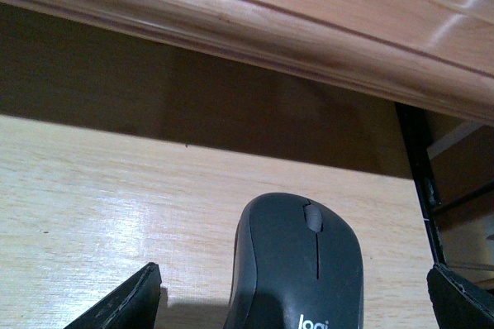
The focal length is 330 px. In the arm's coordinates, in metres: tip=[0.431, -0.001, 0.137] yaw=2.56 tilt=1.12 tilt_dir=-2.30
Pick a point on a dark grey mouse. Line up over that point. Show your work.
Dark grey mouse: at (293, 298)
Where the gripper would land: (274, 290)
Gap right in the picture ≈ 0.007 m
Gap up in the picture ≈ -0.003 m
Picture right, in the arm's axes = (cos(yaw), sin(yaw)) = (cos(2.56), sin(2.56)) = (-0.836, 0.549)
Picture up, in the arm's axes = (-sin(yaw), cos(yaw)) = (-0.549, -0.836)
Move = gap right × picture right + gap up × picture up = 0.007 × (-0.836, 0.549) + (-0.003) × (-0.549, -0.836) = (-0.004, 0.006) m
Target = tip + move = (0.431, -0.001) + (-0.004, 0.006) = (0.427, 0.005) m
Length of the move = √((-0.004)² + 0.006²) = 0.007 m
Lined up already (within 0.02 m)? 0.007 < 0.02, so yes
